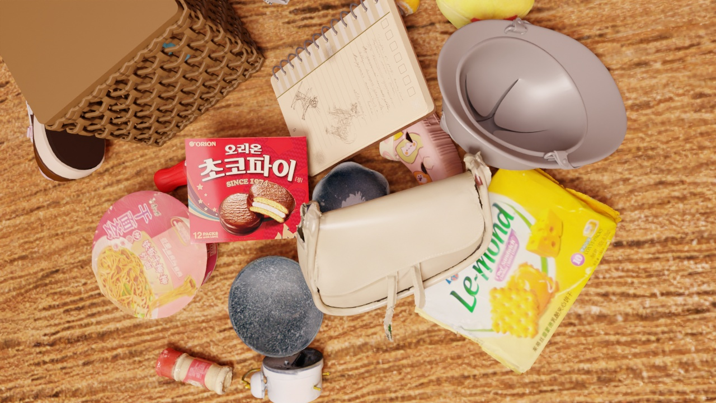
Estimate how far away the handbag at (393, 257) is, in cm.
57.6
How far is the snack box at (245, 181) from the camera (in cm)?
67.8
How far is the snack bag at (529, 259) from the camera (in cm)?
64.6
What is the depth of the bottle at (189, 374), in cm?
75.3
